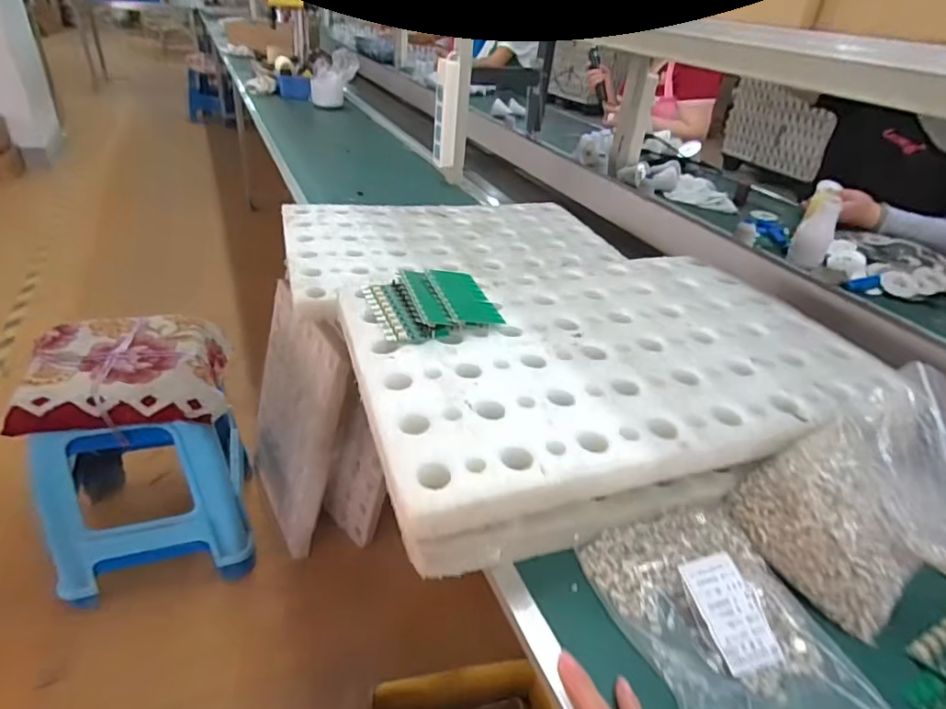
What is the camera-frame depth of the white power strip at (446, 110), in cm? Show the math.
Edges: (448, 55), (443, 168)
Actual size across the line of sight ≈ 26.5 cm
Apparent size = √((448 − 443)² + (168 − 55)²) = 113 px
Focal length ≈ 550 px
Depth = focal length × actual size ÷ apparent size = 550 × 26.5 ÷ 113 = 129.0 cm
